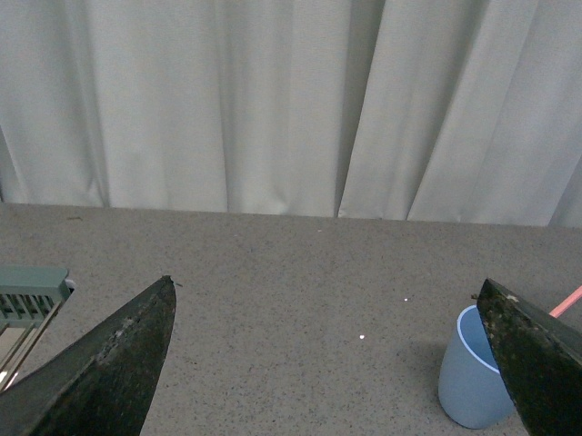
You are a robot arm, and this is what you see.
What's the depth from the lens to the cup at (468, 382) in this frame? 31.2 centimeters from the camera.
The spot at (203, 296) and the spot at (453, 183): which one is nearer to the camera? The nearer one is the spot at (203, 296).
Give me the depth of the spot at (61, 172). Roughly 59.4 centimeters from the viewpoint.
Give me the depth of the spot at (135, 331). Roughly 7.7 centimeters.
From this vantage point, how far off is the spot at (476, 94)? Roughly 52.0 centimeters.
